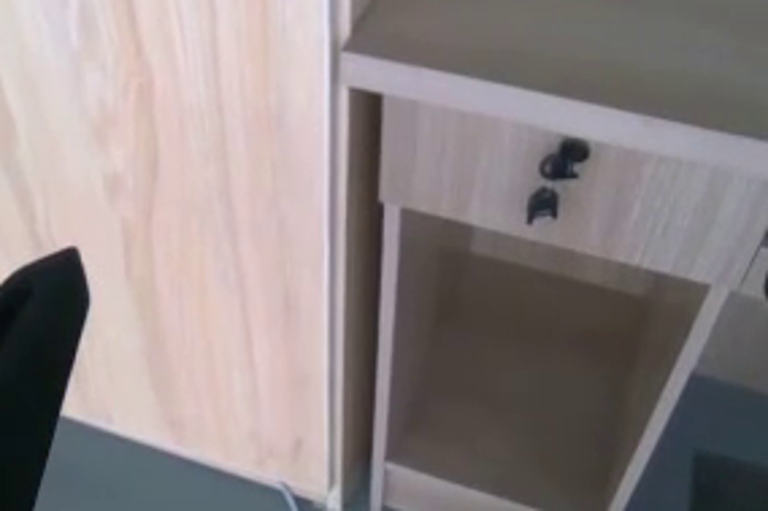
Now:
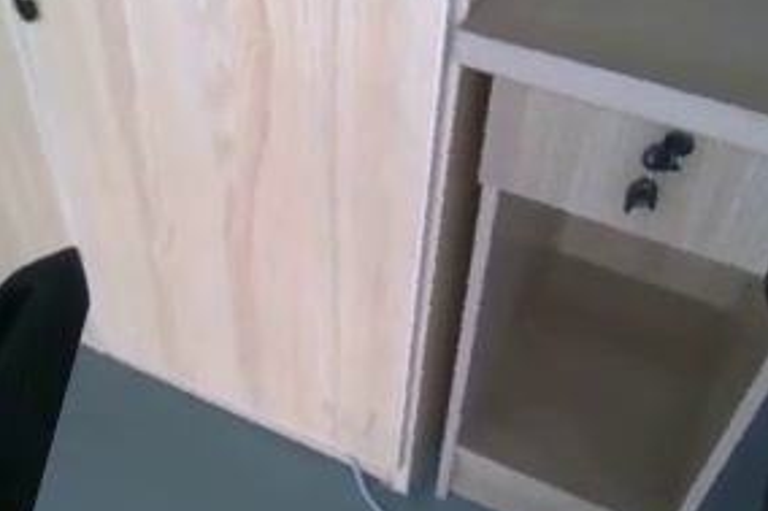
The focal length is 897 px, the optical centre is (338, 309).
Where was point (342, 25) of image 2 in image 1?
[223, 53]
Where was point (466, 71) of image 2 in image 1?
[355, 92]
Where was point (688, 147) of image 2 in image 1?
[584, 154]
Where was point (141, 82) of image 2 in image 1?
[20, 123]
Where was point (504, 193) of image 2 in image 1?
[406, 211]
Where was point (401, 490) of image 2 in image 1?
[335, 510]
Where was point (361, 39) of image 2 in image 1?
[244, 66]
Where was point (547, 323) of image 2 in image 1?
[466, 326]
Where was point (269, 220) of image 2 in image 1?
[170, 255]
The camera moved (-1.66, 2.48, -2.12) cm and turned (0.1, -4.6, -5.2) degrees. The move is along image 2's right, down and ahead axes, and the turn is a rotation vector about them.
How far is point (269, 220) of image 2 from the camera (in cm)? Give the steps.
Same point in image 1: (170, 255)
Lens distortion: small
With the camera's turn undone = (170, 255) rotated by (-0.1, 4.6, 5.2) degrees = (249, 246)
Disparity in y = 246 - 220 = 26 px
Pixels from centre = 246 - 309 = -63 px
Depth = (focal length · move down - pixels from centre · move ahead) / disparity = (897 · 2.48 - (-63) · (-2.12)) / 26 = (2224.56 - 133.56) / 26 = 2091 / 26 = 80.4 cm
